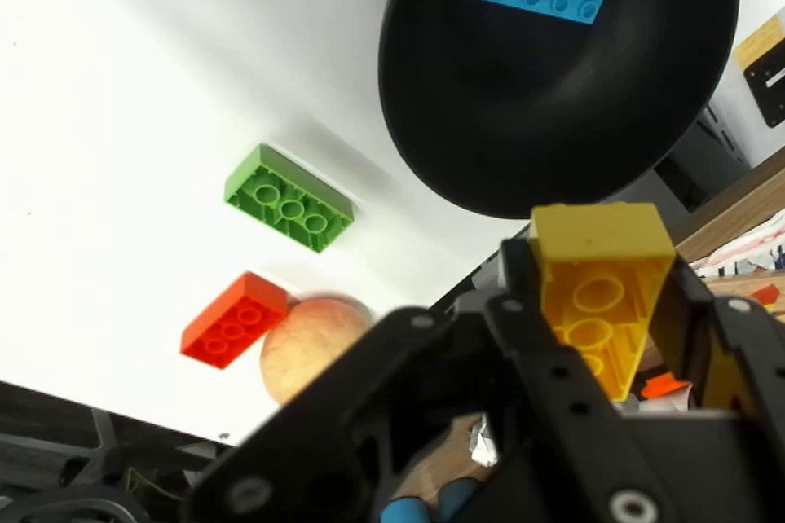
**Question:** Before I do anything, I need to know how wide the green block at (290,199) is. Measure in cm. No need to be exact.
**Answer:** I'd estimate 4 centimetres.

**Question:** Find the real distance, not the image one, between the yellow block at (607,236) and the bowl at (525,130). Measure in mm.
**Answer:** My estimate is 205 millimetres.

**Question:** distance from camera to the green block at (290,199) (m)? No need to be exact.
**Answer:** Close to 0.33 metres.

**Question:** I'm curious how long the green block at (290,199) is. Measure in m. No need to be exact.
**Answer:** Somewhere around 0.07 metres.

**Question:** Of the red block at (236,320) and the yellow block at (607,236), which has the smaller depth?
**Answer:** Closer: the yellow block

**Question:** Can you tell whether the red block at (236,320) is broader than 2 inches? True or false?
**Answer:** false

